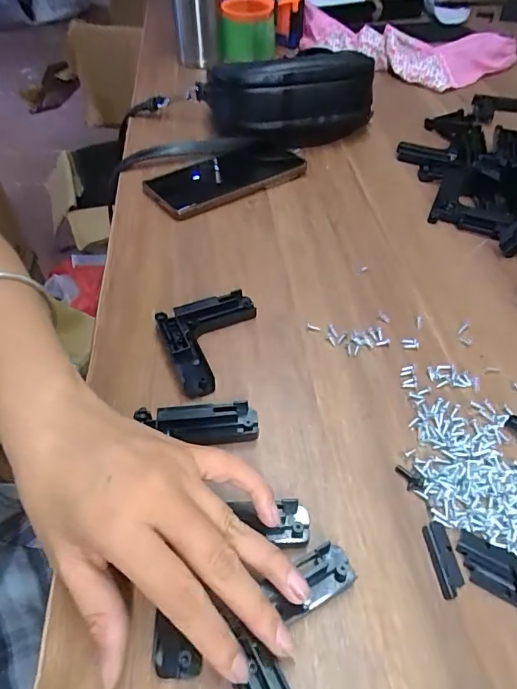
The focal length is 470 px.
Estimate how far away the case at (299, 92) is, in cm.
57.1
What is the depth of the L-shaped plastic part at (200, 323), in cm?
33.9
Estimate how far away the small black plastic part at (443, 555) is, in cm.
24.8
